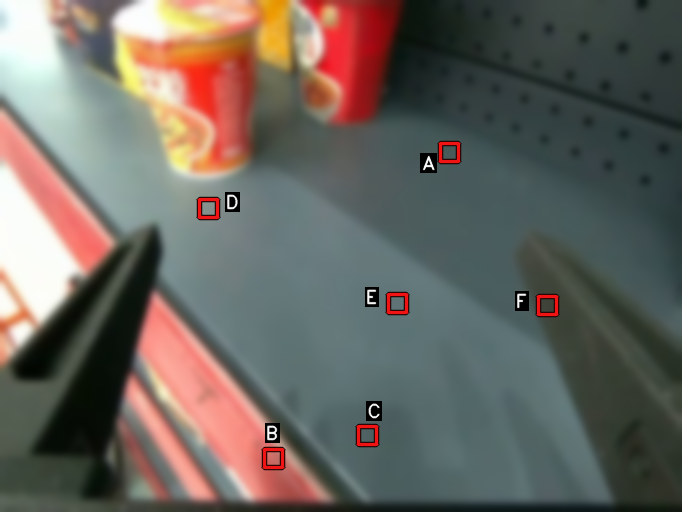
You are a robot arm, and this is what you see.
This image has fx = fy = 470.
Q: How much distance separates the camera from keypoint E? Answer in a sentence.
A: Its depth is about 10.7 in.
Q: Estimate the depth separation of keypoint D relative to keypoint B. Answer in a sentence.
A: I'd say 4.3 in.
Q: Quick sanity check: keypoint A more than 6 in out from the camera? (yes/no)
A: Yes
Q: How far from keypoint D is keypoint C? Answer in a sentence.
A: It comes to 7.6 in.
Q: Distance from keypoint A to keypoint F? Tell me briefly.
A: Just about 11.8 in.
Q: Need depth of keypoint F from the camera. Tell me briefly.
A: Depth: 4.4 in.
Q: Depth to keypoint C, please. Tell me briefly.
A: Looks like 8.5 in.
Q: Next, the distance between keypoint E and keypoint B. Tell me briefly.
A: Around 4.3 in, point to point.
